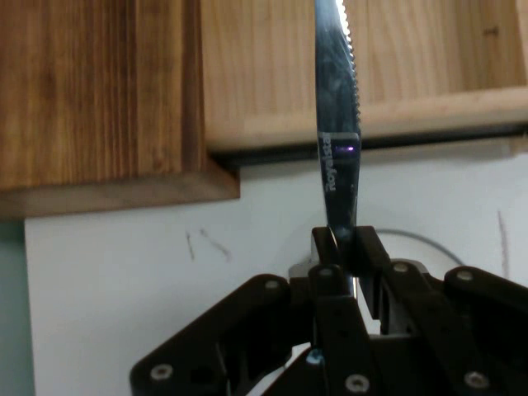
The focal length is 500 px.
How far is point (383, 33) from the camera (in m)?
0.481
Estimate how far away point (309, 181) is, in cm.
48.8
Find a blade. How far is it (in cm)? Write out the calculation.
Location: (336, 94)
Edges: (318, 128), (359, 127)
Size in pixels = √((359 − 318)² + (128 − 127)²) = 41 px
Real size ≈ 1.5 cm
Depth = focal length × real size ÷ size in pixels = 500 × 1.5 ÷ 41 = 18.3 cm
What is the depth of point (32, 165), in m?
0.393
